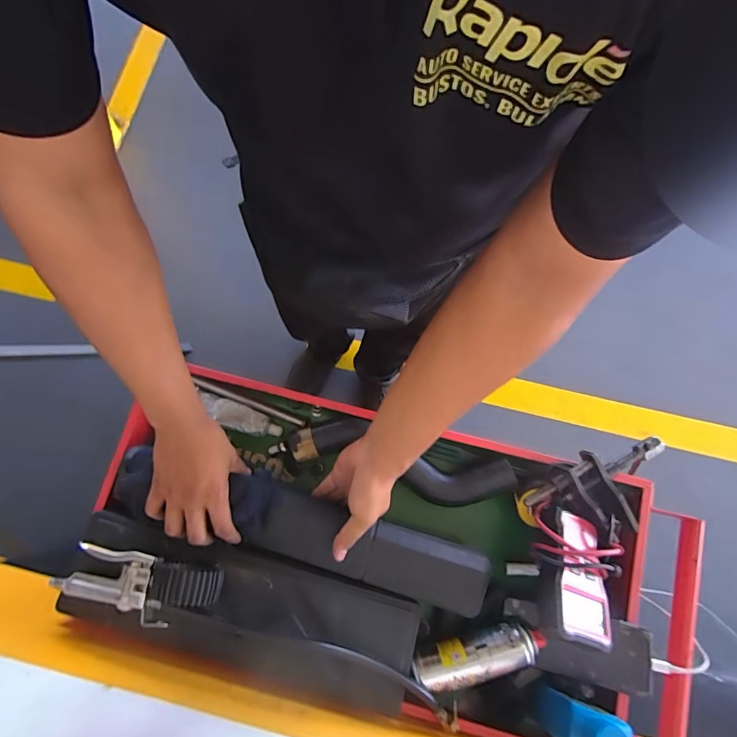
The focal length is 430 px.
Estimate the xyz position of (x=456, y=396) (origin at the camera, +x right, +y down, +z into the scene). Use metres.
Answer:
(0.080, 0.028, 0.399)

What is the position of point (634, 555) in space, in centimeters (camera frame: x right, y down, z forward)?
(33.1, 23.6, 53.7)

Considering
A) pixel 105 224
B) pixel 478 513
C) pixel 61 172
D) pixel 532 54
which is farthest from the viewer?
pixel 478 513

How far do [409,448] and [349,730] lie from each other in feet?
1.023

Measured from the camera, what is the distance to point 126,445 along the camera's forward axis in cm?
56.7

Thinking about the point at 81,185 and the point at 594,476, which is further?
the point at 594,476

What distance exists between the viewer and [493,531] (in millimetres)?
617

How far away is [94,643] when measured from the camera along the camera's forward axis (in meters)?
0.490

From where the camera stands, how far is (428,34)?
192 millimetres

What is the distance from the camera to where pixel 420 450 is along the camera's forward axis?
0.448 meters

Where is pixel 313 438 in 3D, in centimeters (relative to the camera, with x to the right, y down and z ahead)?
(-7.5, 9.8, 58.2)

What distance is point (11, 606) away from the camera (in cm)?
74.6

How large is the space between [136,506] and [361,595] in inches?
11.52

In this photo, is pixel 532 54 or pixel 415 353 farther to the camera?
pixel 415 353

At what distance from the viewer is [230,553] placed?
50.6cm

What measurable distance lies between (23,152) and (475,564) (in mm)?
556

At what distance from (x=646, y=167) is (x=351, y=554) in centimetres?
46.6

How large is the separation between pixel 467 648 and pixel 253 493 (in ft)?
1.037

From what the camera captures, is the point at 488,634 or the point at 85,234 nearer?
the point at 85,234

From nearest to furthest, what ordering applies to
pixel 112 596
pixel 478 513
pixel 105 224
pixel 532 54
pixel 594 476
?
pixel 532 54 → pixel 105 224 → pixel 112 596 → pixel 594 476 → pixel 478 513

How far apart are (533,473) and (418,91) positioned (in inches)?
20.54

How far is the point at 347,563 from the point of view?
0.514m

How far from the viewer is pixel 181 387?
440mm
